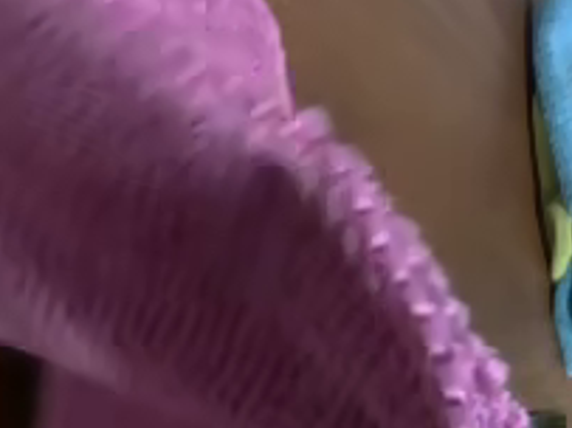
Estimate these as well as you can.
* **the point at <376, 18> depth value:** 0.44m
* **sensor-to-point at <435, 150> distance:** 0.50m
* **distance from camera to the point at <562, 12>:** 0.60m
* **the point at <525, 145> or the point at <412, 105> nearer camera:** the point at <412, 105>
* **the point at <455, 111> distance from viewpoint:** 0.52m
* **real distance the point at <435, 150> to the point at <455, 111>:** 0.04m
